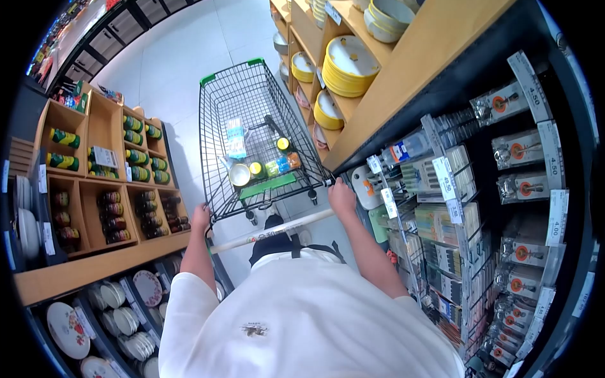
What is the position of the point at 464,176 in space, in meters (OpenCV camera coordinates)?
(0.426, -0.037, 0.390)

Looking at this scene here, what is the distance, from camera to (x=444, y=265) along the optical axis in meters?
0.519

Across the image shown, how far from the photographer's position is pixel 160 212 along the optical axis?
1.141 metres

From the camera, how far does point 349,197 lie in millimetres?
593

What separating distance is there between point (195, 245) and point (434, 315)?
1304mm

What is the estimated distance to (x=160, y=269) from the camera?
2.545 feet

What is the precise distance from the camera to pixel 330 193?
0.618 meters

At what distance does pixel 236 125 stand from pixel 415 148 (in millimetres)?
959

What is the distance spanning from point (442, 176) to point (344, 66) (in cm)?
49.2

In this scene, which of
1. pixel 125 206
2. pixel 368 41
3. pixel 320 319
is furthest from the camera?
pixel 125 206

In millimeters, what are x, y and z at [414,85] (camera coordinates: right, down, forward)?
(179, -168, 247)

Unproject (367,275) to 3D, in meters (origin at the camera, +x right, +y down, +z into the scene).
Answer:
(0.152, 0.201, 0.411)

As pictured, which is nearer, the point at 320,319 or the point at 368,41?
the point at 320,319

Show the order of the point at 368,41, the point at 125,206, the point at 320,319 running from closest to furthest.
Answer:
the point at 320,319, the point at 368,41, the point at 125,206

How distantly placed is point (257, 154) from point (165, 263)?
0.822 meters

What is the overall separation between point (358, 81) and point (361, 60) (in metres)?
0.092

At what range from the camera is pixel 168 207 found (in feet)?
4.436

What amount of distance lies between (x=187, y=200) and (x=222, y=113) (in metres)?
0.849

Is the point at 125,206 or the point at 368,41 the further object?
the point at 125,206

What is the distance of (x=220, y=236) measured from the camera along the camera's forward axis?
4.811 feet

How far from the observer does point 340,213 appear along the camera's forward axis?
0.568m

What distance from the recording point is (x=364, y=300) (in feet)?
1.009
